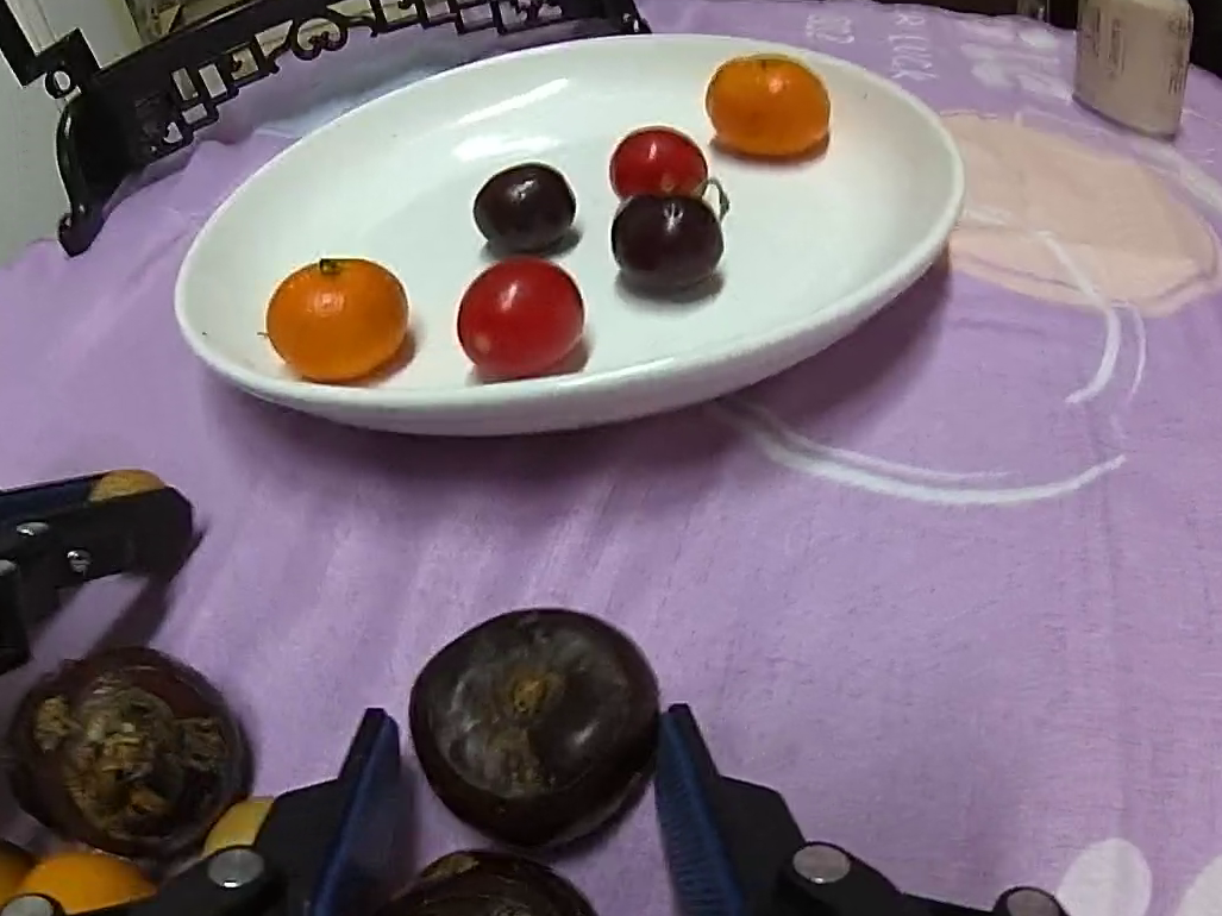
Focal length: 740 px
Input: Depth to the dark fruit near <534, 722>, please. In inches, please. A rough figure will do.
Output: Around 4 inches.
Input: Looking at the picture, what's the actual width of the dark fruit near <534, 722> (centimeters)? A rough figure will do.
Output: Roughly 4 centimeters.
